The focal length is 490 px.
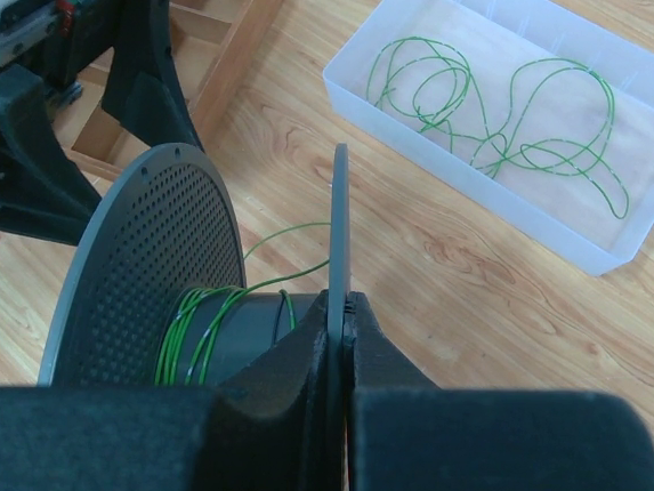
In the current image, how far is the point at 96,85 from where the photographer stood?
51.4 cm

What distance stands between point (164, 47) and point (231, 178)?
19.8 cm

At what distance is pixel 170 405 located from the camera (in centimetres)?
3.4

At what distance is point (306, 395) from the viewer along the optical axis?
0.244 ft

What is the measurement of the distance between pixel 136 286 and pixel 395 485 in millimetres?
135

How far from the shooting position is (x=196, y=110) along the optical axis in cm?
44.7

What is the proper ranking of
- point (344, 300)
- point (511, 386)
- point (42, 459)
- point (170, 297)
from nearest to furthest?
point (42, 459) → point (344, 300) → point (170, 297) → point (511, 386)

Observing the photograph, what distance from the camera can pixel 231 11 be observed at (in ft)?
1.70

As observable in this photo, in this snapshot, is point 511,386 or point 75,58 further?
point 511,386

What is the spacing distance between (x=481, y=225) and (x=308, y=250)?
0.505 feet

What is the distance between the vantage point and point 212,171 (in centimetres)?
21.0

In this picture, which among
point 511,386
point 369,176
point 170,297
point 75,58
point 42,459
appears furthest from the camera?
point 369,176

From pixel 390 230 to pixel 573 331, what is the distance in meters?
0.17

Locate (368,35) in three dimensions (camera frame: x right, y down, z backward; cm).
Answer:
(3.8, -19.2, -44.3)

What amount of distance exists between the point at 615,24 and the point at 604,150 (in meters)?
0.14

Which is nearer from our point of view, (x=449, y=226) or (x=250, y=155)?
(x=449, y=226)

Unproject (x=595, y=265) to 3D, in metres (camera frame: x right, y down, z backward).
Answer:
(0.215, 0.016, -0.377)

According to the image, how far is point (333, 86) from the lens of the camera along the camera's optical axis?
0.42 m

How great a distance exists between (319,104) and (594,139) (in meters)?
0.26

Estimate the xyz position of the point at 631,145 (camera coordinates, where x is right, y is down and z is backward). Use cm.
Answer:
(27.4, -9.0, -41.7)

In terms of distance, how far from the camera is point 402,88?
46.3 centimetres

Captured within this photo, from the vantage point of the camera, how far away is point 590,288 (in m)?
0.40

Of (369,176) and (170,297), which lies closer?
(170,297)
